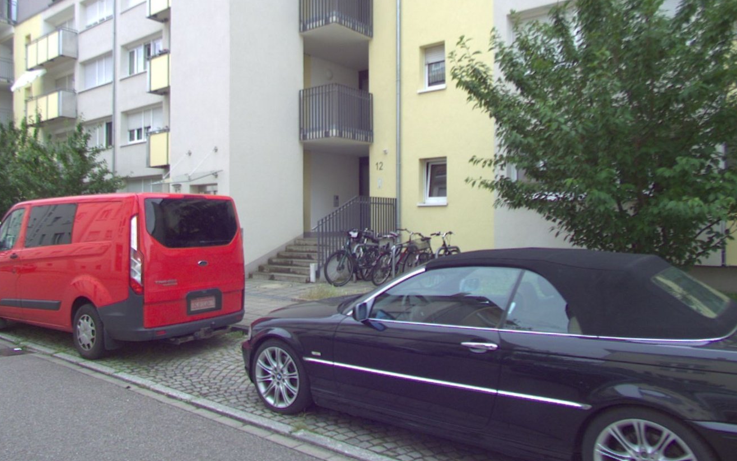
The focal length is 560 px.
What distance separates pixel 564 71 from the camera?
314 inches

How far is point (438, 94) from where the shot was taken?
45.6ft

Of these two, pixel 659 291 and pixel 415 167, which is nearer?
pixel 659 291

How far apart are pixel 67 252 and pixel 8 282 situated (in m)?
1.64

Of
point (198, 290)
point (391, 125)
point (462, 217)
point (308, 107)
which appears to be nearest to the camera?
point (198, 290)

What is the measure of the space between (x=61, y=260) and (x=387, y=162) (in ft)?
31.3

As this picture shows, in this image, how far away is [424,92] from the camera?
1409cm

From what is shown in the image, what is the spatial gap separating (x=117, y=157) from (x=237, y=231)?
18.0 m

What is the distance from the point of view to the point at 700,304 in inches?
128

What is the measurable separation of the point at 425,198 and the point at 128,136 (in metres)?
14.6

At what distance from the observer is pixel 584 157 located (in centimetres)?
899

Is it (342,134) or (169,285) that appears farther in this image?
(342,134)

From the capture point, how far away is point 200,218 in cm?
779

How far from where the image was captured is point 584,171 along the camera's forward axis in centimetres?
819

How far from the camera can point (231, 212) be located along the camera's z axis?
715 cm

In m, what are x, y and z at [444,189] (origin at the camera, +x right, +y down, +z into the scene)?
(2.22, -1.20, 17.04)

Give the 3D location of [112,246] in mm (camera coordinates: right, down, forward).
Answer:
(-2869, 172, 5986)

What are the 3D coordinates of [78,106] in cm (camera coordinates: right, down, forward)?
(-1346, -561, 2449)

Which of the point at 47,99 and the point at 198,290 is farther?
the point at 47,99

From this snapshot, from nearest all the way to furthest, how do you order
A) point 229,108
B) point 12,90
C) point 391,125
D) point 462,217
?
point 229,108
point 462,217
point 391,125
point 12,90

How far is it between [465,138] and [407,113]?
1765 mm

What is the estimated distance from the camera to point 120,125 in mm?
22465

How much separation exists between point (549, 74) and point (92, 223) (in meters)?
6.73
